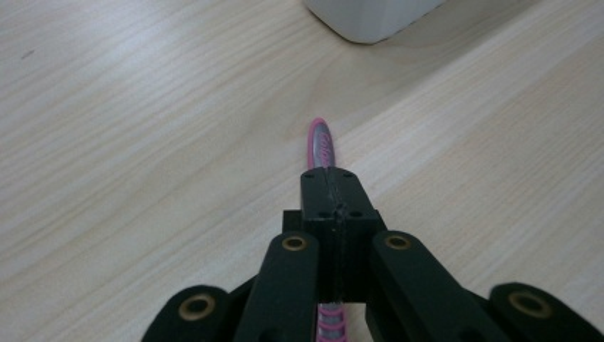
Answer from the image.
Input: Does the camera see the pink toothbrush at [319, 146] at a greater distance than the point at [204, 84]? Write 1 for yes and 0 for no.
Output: 0
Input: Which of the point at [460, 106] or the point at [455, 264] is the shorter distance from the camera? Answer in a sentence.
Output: The point at [455, 264] is closer.
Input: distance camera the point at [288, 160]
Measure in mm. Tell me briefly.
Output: Somewhere near 155 mm.
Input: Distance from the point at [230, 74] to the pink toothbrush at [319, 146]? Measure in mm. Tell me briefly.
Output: Approximately 72 mm.
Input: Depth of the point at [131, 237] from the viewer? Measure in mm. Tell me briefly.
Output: Close to 143 mm.
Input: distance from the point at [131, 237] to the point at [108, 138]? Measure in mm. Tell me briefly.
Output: Roughly 59 mm in a straight line.
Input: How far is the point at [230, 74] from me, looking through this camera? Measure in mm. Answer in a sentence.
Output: The point at [230, 74] sits about 179 mm away.
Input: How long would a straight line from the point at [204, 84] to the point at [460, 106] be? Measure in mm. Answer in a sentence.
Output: I'd say 142 mm.
